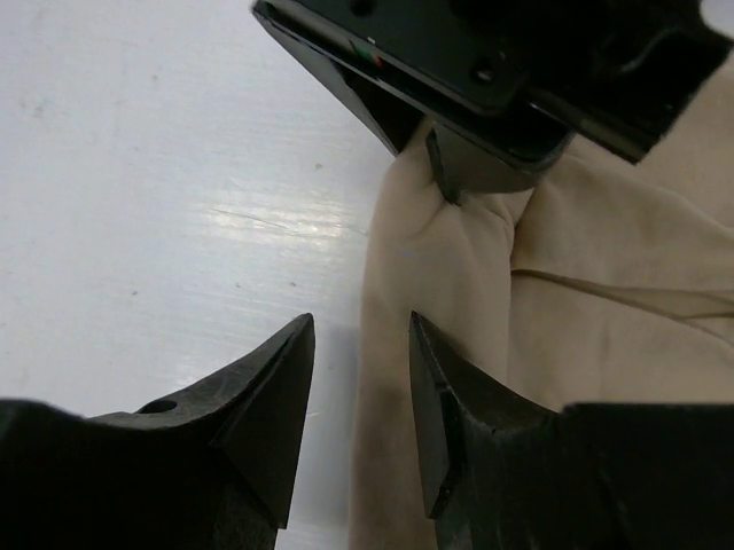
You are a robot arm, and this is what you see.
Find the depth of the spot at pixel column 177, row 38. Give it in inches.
Around 7.1 inches
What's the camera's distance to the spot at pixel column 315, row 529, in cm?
Around 17.3 centimeters
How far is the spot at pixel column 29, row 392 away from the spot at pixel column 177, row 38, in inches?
Around 6.1 inches
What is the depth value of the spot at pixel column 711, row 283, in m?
Around 0.162 meters
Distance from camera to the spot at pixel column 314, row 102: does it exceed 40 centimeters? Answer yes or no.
No
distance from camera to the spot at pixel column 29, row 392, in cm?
Around 17.9 centimeters
